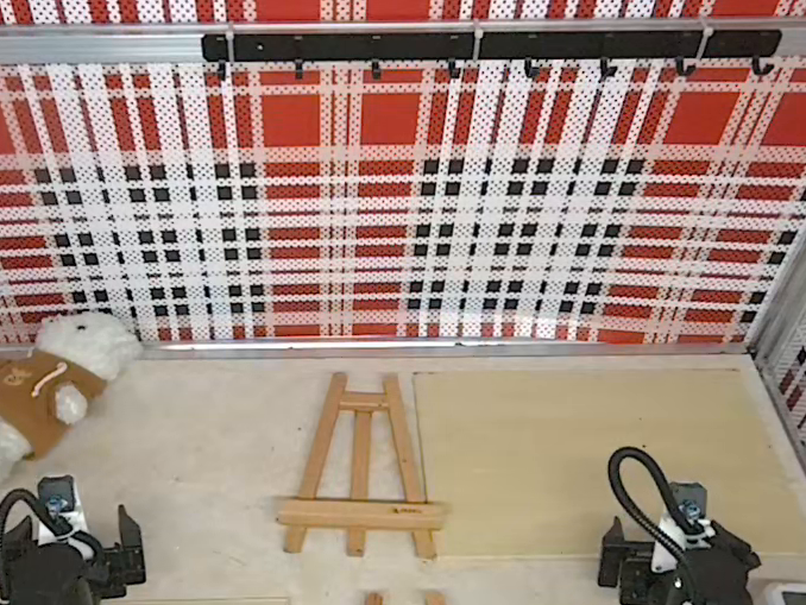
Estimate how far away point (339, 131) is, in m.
1.028
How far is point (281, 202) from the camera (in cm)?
111.1
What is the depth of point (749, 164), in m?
1.061
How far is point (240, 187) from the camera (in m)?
1.093
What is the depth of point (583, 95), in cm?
98.8
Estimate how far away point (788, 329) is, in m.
1.205
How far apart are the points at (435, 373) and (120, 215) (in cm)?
47.1
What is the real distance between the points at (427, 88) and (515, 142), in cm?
13.3
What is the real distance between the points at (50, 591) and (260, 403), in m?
0.501
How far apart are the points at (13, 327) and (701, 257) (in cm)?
96.6
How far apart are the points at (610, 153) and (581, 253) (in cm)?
15.9
